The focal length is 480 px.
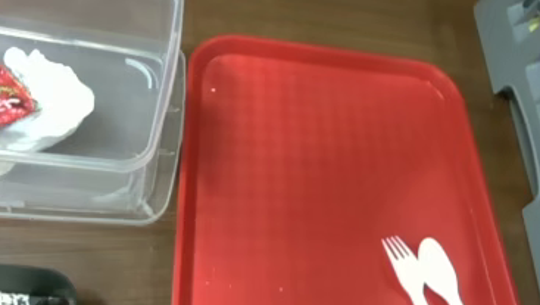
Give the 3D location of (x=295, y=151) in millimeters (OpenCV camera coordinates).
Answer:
(25, -1, 454)

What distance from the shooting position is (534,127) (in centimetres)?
48.0

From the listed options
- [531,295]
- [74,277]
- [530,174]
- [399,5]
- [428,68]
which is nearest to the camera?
[74,277]

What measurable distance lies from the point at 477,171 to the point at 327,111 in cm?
16.6

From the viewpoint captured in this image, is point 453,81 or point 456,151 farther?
point 453,81

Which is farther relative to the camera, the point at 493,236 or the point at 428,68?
the point at 428,68

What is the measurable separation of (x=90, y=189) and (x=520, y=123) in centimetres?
45.2

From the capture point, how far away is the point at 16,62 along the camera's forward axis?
0.389 metres

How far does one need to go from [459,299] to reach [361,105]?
0.705ft

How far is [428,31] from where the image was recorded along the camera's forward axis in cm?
59.0

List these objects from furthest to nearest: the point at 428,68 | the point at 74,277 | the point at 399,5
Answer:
the point at 399,5
the point at 428,68
the point at 74,277

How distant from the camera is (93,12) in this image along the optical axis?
1.459 feet

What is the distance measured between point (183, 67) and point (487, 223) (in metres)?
0.331

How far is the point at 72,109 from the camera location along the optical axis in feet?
1.266

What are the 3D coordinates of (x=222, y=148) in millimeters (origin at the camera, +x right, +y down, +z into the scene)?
(-42, -4, 441)

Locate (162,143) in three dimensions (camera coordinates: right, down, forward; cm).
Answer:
(-9.3, -0.8, 42.9)

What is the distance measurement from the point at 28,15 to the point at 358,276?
37.8 cm

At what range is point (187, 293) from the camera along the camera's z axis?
36.9cm

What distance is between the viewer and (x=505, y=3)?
0.565 meters

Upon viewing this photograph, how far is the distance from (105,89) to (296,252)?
0.229m

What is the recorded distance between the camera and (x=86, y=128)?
1.392ft

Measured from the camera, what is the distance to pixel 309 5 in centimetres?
56.7
